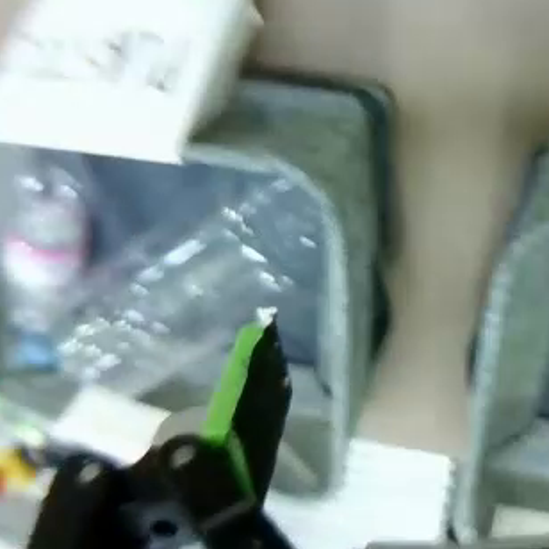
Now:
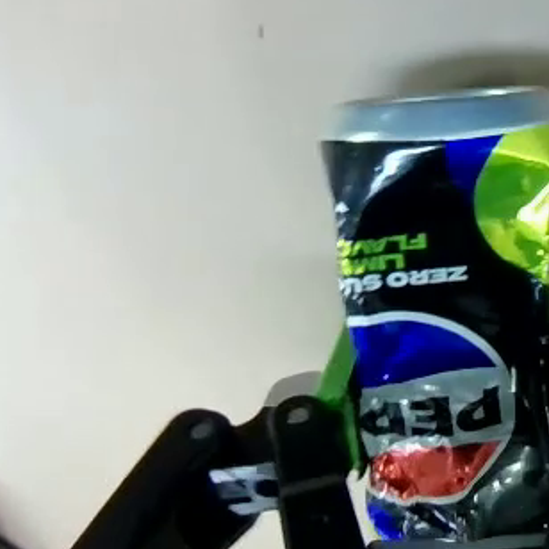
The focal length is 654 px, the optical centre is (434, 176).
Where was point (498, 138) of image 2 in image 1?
out of view
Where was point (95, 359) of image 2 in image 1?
out of view
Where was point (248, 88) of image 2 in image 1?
out of view
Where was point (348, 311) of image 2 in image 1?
out of view
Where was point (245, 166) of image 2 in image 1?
out of view
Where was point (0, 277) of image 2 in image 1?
out of view
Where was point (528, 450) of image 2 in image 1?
out of view
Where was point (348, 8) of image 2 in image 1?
out of view
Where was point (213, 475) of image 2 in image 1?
on the gripper
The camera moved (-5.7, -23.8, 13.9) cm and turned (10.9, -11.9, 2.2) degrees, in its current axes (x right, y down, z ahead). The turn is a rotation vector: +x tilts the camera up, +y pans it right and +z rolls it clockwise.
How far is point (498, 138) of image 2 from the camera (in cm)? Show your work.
Match in image 1: out of view, so can't triangulate
Depth by eye ≈ 11.4 cm
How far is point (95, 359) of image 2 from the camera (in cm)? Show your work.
Match in image 1: out of view, so can't triangulate
Depth by eye ≈ 22.9 cm
